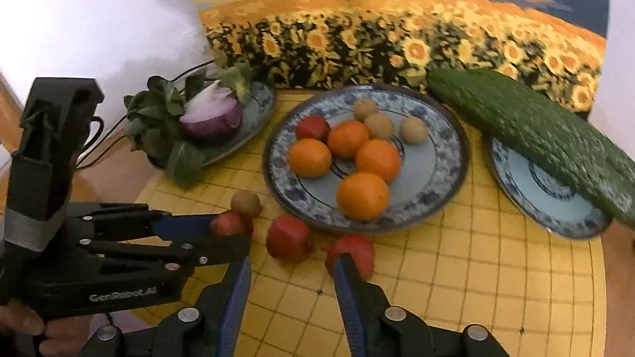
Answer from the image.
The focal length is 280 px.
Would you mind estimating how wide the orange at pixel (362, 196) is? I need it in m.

0.034

